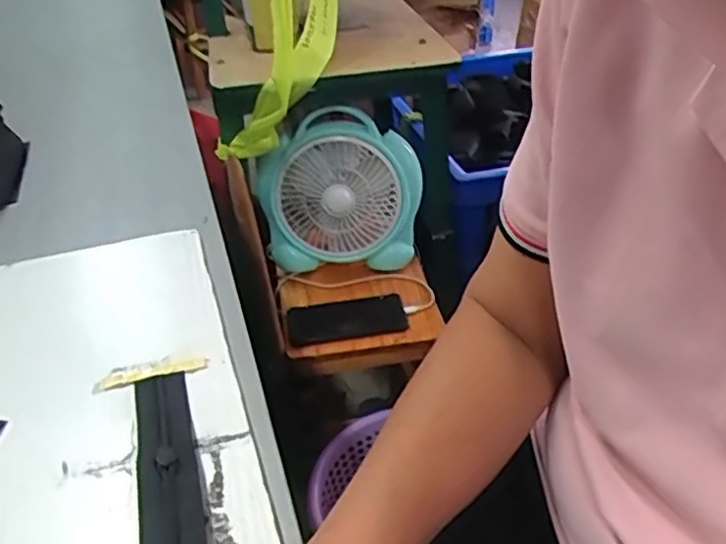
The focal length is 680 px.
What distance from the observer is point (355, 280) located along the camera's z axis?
1035 millimetres

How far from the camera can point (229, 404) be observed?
41.7 centimetres

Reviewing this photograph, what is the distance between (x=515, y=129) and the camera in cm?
141.0

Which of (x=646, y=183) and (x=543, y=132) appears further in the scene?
(x=543, y=132)

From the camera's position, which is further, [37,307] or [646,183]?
[37,307]

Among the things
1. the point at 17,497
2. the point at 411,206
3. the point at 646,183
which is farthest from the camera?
the point at 411,206

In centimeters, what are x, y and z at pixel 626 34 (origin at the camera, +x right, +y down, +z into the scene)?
(10.1, -9.1, 25.6)

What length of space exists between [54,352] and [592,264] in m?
0.470

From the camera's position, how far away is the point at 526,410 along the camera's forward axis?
392 millimetres

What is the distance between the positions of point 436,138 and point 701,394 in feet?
2.497

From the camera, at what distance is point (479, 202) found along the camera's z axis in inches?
46.43

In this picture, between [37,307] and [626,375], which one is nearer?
[626,375]

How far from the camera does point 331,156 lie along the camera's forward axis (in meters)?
0.984

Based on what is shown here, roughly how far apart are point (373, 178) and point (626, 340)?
734 millimetres

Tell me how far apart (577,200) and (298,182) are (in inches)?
28.59

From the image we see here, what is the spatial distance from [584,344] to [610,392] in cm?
2.5

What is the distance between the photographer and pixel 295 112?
35.84 inches

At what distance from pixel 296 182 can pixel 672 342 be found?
76.4 centimetres

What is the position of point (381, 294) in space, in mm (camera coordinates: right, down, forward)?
(28, 33, 1014)

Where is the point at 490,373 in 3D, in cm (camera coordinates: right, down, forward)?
(7.1, 5.6, 37.4)

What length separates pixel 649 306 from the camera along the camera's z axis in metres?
0.280

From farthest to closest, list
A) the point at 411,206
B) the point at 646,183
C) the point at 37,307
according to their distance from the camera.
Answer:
1. the point at 411,206
2. the point at 37,307
3. the point at 646,183

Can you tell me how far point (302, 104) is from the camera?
0.904 meters
